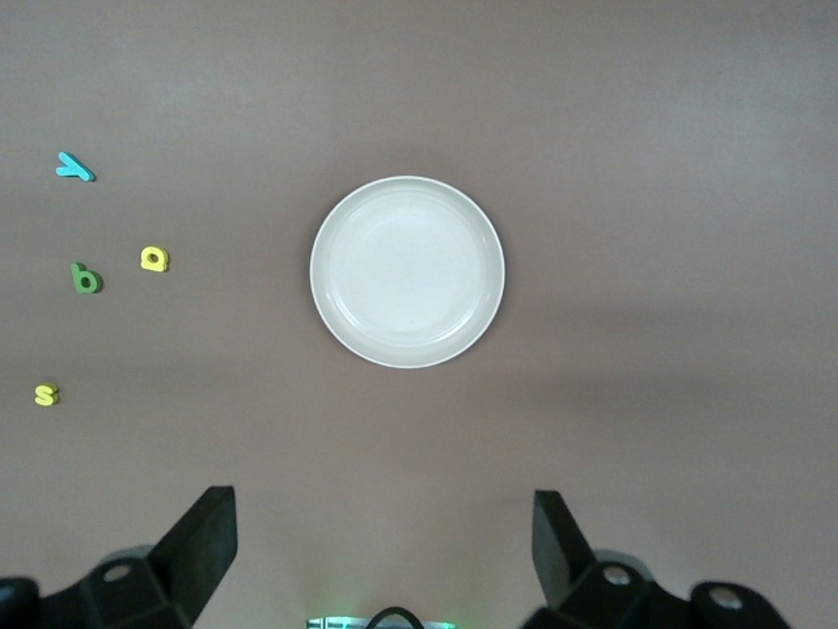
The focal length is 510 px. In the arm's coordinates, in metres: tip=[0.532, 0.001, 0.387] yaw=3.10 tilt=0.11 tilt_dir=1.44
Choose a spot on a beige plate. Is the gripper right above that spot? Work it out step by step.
Beige plate: at (407, 271)
Spot straight below the gripper: (411, 289)
Gap right in the picture ≈ -0.004 m
Gap up in the picture ≈ 0.019 m
Picture right, in the arm's axes = (cos(yaw), sin(yaw)) = (cos(3.10), sin(3.10)) = (-0.999, 0.042)
Picture up, in the arm's axes = (-sin(yaw), cos(yaw)) = (-0.042, -0.999)
Move = gap right * picture right + gap up * picture up = -0.004 * (-0.999, 0.042) + 0.019 * (-0.042, -0.999) = (0.003, -0.019) m
New position = tip + move = (0.532, 0.001) + (0.003, -0.019) = (0.535, -0.018) m
Length of the move = sqrt(0.003^2 + (-0.019)^2) = 0.019 m
Lined up (within 0.02 m)? 0.019 < 0.02, so yes
